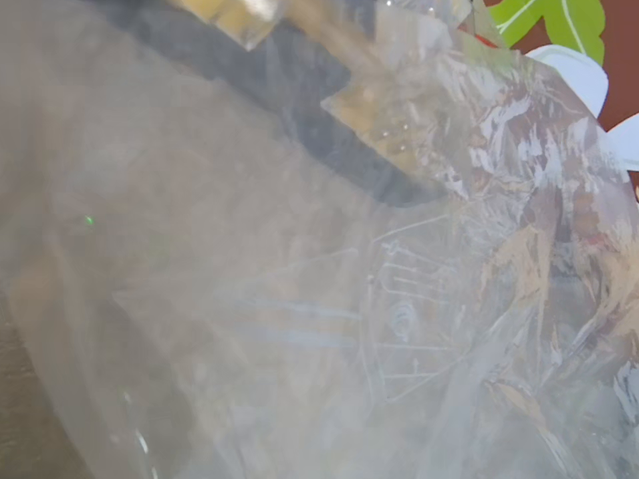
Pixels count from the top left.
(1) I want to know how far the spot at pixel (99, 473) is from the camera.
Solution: 10.4 cm
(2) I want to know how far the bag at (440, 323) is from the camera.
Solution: 24.3 cm
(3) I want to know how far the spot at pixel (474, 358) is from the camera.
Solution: 26.1 cm
